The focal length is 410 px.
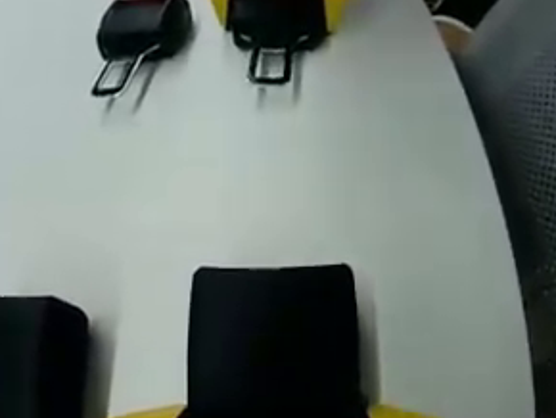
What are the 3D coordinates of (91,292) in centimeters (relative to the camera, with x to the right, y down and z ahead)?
(-7.4, 3.3, 14.7)

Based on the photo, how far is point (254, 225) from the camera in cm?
16.1

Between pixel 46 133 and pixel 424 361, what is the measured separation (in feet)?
0.692

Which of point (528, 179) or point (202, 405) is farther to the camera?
point (528, 179)

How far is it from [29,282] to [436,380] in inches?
6.54

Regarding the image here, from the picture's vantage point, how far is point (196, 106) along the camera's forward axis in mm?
196

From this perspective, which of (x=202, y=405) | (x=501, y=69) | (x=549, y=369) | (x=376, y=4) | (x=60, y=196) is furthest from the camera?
(x=376, y=4)

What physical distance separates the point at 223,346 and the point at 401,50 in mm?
188

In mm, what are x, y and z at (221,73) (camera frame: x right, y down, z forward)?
(-30, -72, 208)

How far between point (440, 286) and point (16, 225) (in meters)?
0.188

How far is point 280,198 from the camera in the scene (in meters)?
0.166

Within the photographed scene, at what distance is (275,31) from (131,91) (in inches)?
3.38

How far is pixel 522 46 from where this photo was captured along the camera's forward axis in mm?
178

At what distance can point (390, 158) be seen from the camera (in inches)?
6.90

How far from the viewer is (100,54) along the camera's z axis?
219 mm

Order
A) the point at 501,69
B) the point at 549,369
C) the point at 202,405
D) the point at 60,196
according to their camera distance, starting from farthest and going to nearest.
1. the point at 501,69
2. the point at 60,196
3. the point at 549,369
4. the point at 202,405

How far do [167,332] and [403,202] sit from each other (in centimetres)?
10.6

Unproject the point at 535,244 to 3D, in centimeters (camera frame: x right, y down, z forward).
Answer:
(12.4, 1.7, 16.7)

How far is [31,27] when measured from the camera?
257 mm

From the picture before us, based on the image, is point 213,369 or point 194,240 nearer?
point 213,369

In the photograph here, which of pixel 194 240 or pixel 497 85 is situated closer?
pixel 194 240

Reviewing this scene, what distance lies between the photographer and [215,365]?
108mm

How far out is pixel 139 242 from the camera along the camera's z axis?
6.22 inches
